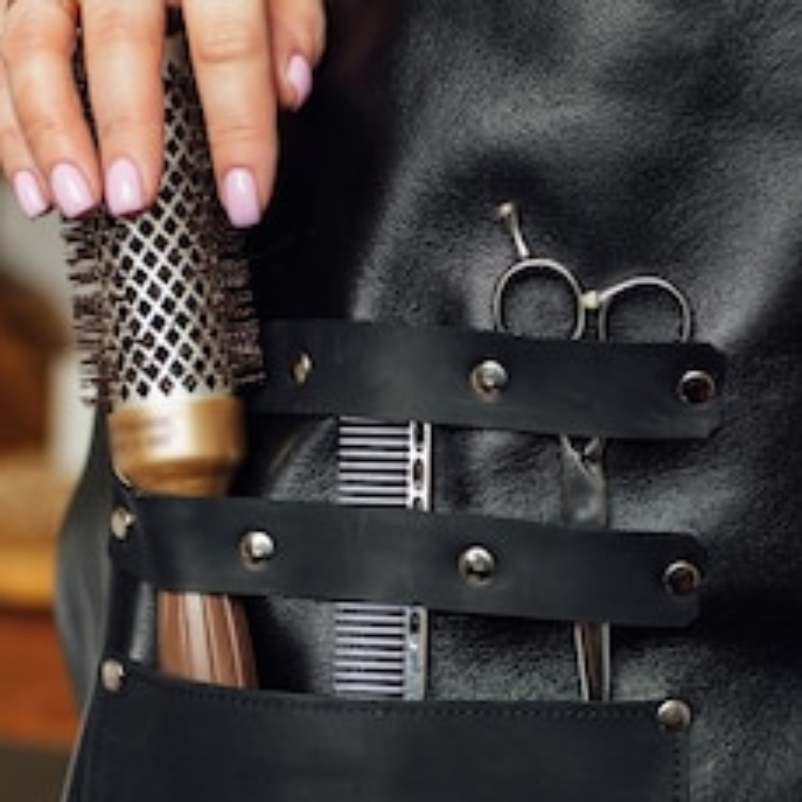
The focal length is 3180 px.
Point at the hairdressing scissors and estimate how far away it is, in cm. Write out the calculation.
Position in the image: (586, 450)
Endpoints: (513, 204), (600, 698)
Apparent size = sqrt((600 - 513)^2 + (698 - 204)^2) = 502 px
True size: about 14.0 cm
Distance = focal length * true size / apparent size = 3180 * 14.0 / 502 = 88.7 cm
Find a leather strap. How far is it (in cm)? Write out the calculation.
Position in the image: (408, 562)
Endpoints: (113, 534), (695, 583)
Apparent size = sqrt((695 - 113)^2 + (583 - 534)^2) = 584 px
True size: about 16.0 cm
Distance = focal length * true size / apparent size = 3180 * 16.0 / 584 = 87.1 cm
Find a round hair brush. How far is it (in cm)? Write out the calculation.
Position in the image: (169, 355)
Endpoints: (169, 40), (197, 677)
Apparent size = sqrt((197 - 169)^2 + (677 - 40)^2) = 638 px
True size: about 17.5 cm
Distance = focal length * true size / apparent size = 3180 * 17.5 / 638 = 87.2 cm
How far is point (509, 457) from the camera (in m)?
0.888
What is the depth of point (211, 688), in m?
0.876
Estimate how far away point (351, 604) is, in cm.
88.2
